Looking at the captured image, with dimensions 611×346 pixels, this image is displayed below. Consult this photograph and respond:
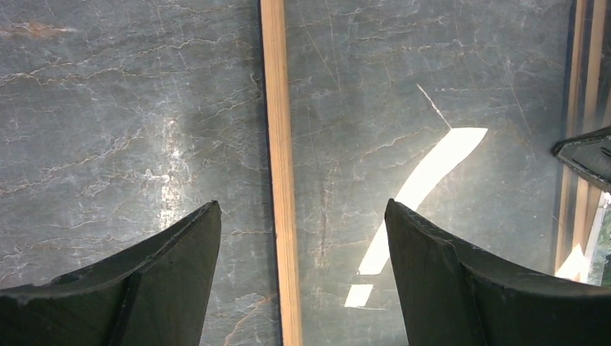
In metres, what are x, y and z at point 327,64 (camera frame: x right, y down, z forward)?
(0.019, -0.092, 0.299)

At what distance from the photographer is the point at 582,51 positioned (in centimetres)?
36.2

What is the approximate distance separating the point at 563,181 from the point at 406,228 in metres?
0.36

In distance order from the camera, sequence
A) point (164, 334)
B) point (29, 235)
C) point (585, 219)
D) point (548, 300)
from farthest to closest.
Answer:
point (585, 219) → point (29, 235) → point (164, 334) → point (548, 300)

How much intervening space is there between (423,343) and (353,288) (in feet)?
0.82

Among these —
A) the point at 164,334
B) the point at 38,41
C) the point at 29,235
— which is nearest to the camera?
the point at 164,334

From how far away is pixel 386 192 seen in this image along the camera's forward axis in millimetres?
335

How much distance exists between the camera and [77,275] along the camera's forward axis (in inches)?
3.12

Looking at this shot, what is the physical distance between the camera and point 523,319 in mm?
56

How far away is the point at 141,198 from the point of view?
0.927 ft

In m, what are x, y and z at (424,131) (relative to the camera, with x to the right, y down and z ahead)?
(0.113, -0.039, 0.334)

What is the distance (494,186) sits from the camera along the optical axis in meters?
0.37

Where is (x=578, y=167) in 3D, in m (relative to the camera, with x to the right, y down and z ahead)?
(0.235, -0.005, 0.301)

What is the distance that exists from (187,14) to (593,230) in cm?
46.8

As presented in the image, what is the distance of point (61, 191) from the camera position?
267 millimetres

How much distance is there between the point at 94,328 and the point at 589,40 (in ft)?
1.57

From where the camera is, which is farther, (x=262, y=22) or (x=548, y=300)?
(x=262, y=22)

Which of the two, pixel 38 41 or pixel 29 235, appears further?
pixel 29 235

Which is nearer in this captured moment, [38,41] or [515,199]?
[38,41]

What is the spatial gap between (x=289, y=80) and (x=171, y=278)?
226 millimetres

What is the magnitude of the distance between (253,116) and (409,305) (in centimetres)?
21.1

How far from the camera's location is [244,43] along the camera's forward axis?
280 mm

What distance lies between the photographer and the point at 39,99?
0.829ft
